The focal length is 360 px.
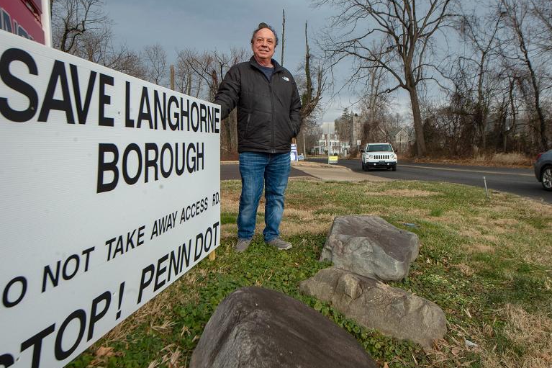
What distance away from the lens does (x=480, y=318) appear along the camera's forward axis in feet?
7.97

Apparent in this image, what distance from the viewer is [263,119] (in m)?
3.13

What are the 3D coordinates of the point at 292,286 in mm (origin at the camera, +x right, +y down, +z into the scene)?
(115, 731, 2547)

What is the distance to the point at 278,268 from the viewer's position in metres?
2.83

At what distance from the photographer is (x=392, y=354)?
1.96 meters

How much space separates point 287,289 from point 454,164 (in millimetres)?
25403

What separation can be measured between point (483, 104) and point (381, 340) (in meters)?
31.2

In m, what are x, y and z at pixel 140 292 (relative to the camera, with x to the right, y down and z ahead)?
(-0.69, 0.55, 1.77)

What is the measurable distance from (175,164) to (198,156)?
395 millimetres

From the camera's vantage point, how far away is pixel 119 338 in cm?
184

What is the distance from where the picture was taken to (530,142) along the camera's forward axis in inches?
991

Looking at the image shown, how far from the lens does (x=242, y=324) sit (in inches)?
56.4

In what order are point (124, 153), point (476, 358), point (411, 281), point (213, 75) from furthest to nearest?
1. point (213, 75)
2. point (411, 281)
3. point (476, 358)
4. point (124, 153)

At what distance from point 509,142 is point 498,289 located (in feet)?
93.6

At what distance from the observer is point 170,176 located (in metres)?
2.10

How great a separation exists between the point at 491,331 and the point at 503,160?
24678 mm

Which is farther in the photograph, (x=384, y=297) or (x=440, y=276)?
(x=440, y=276)

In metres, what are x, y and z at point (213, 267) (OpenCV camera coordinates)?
(-0.51, 0.67, 2.84)

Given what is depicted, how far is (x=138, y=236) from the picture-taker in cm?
173

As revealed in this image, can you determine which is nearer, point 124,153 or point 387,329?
point 124,153

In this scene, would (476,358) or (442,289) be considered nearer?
(476,358)

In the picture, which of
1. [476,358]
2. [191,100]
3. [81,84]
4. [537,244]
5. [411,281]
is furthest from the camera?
[537,244]

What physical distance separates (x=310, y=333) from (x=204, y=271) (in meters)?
1.33
